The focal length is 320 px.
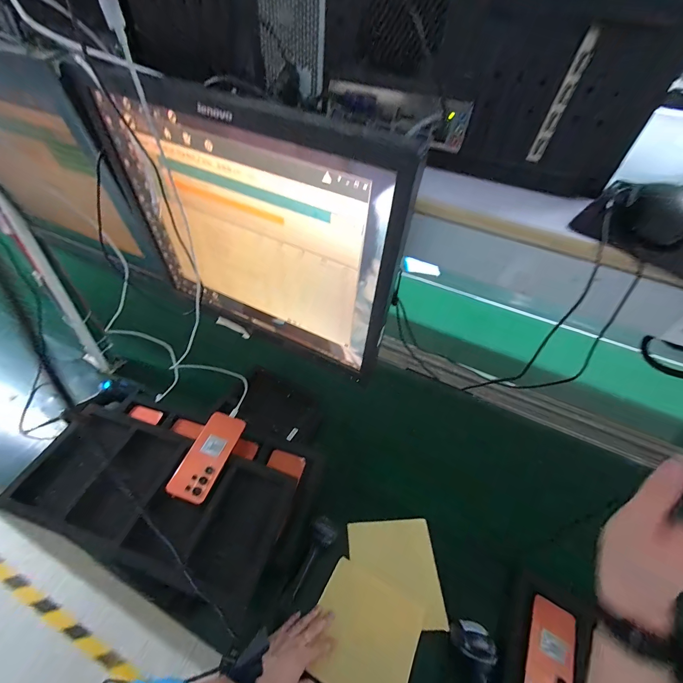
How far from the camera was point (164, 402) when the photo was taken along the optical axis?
2.481ft

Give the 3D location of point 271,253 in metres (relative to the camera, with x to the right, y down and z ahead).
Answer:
(-0.082, -0.103, 0.379)

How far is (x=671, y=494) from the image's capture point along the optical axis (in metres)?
0.256

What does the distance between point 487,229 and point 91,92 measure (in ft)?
1.396

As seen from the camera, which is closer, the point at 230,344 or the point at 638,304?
the point at 638,304

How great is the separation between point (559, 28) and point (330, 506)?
30.45 inches

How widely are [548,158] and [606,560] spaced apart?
1.261 feet

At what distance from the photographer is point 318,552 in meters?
0.656

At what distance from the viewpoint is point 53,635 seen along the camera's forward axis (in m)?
1.083

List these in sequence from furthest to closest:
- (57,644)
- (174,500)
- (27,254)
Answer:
1. (57,644)
2. (27,254)
3. (174,500)

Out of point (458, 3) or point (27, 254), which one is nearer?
point (458, 3)

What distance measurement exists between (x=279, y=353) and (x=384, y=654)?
2.153 feet

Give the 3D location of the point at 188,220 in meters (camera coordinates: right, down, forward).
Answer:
(-0.187, -0.148, 0.396)

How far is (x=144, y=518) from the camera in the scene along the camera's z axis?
57.5cm

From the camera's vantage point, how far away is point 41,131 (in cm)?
41.5

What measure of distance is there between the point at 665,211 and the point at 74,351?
1261 millimetres

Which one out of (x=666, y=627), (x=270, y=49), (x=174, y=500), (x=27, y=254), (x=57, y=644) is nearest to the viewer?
(x=666, y=627)

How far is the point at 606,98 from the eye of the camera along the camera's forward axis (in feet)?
0.945

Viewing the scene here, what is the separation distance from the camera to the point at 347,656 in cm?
58.1

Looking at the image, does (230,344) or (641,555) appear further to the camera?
(230,344)

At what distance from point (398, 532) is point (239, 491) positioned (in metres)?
0.358

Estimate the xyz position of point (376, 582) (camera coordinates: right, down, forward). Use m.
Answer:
(0.070, 0.489, 0.657)

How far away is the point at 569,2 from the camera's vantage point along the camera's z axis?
0.261 metres
